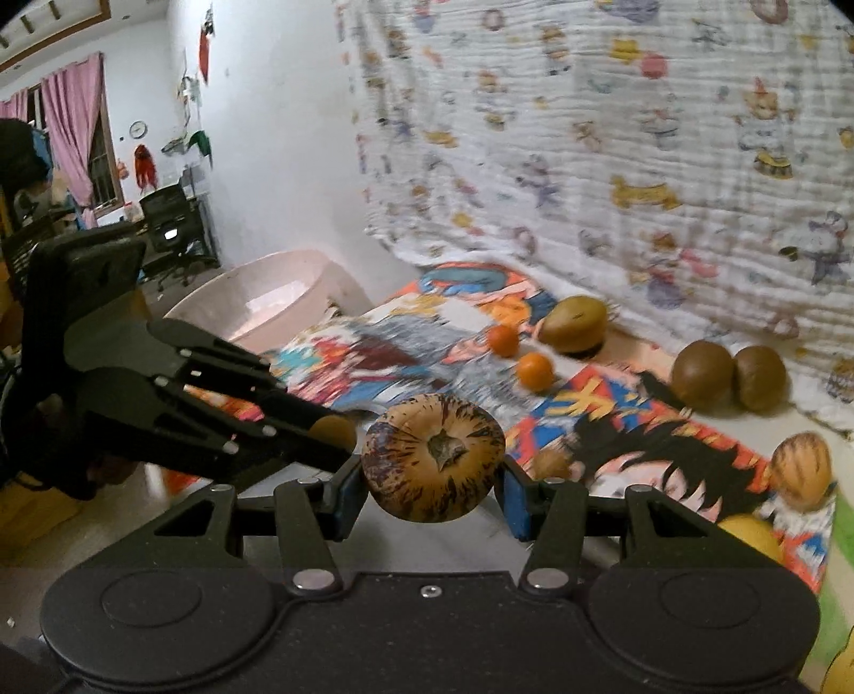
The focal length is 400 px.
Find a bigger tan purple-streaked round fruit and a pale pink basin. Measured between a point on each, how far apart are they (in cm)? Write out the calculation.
Bigger tan purple-streaked round fruit: at (434, 463), depth ≈ 12.2 cm
Pale pink basin: at (267, 305), depth ≈ 122.4 cm
Difference across the image ≈ 58.8 cm
Depth difference = 122.4 - 12.2 = 110.2 cm
Total distance = √(difference across the image² + depth difference²) = √(58.8² + 110.2²) = 124.9 cm
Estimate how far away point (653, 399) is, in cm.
30.9
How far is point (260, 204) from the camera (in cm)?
142.1
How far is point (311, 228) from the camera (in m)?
1.078
